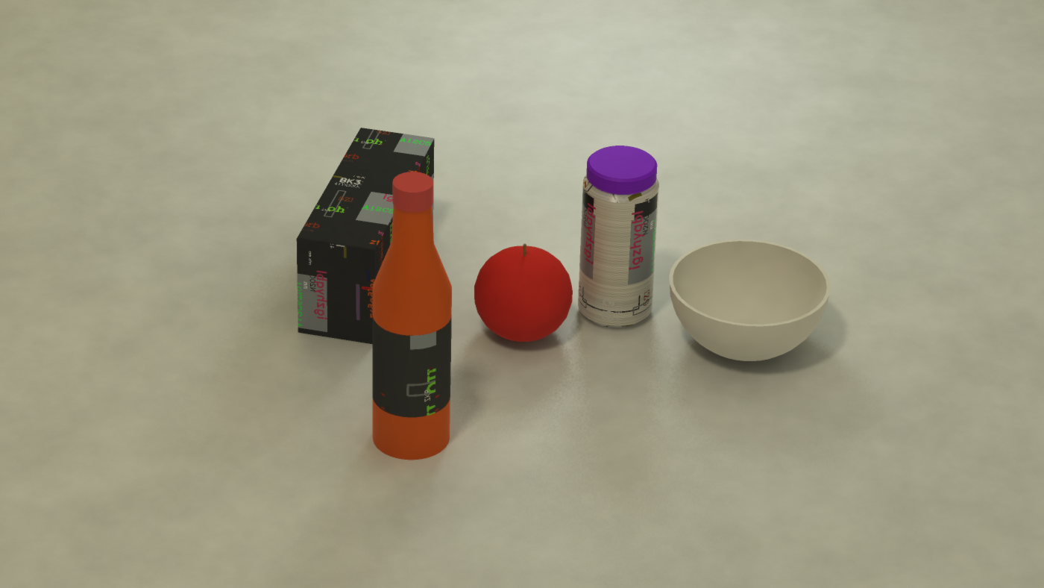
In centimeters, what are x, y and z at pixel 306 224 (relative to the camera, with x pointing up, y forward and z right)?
(5.6, 250.0, -17.4)

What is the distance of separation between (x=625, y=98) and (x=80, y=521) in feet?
2.585

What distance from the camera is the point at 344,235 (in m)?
2.487

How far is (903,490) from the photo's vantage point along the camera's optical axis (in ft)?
7.779

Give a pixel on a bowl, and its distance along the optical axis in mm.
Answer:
(748, 297), 2569 mm

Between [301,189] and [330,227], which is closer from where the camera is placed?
[330,227]

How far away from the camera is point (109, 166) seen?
2.748 metres

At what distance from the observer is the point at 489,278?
2496mm

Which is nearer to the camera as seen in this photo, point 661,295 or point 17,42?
point 661,295

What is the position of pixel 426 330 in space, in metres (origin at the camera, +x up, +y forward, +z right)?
(-0.027, 2.326, -0.071)

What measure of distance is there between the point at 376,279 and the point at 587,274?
25.6cm

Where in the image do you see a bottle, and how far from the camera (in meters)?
[412, 330], 2.323 meters

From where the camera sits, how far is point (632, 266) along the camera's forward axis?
2514mm

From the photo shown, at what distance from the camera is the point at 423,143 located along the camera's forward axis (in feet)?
8.572

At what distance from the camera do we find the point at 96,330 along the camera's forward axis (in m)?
2.528

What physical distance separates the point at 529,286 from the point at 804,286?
0.235 metres

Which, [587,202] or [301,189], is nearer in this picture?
[587,202]

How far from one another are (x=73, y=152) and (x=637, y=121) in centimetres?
51.2

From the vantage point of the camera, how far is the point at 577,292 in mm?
2593
